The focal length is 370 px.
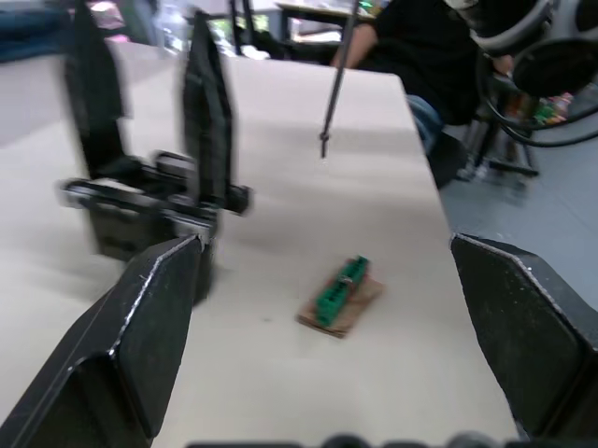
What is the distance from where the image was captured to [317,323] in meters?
0.188

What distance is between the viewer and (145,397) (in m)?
0.065

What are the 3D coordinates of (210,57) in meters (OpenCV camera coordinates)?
(-0.033, -0.061, 0.140)

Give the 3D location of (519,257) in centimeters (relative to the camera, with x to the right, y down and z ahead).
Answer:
(4.6, 0.8, 7.7)

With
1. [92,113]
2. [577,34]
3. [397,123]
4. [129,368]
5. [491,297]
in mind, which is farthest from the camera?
[397,123]

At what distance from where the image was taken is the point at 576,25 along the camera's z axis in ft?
0.828

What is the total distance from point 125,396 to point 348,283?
0.492ft

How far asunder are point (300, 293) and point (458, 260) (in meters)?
0.119

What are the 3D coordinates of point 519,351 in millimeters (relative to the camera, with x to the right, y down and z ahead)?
(44, 26, 72)

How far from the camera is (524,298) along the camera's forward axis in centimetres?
7.1

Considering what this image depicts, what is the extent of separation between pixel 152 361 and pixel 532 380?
7.1 centimetres

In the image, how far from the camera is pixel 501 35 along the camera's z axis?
274 mm

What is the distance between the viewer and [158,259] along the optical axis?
7.7cm

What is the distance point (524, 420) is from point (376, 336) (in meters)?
0.117

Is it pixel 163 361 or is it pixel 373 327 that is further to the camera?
pixel 373 327

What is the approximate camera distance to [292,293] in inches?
8.11

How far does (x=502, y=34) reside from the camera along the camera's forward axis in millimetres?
272

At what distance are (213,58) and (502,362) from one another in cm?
13.5

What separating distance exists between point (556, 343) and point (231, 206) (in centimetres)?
13.6

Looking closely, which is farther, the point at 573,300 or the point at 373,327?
the point at 373,327

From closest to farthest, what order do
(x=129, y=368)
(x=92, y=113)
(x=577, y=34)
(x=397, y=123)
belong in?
(x=129, y=368) → (x=92, y=113) → (x=577, y=34) → (x=397, y=123)

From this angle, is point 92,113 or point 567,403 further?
point 92,113

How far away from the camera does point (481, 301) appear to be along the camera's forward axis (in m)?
0.085
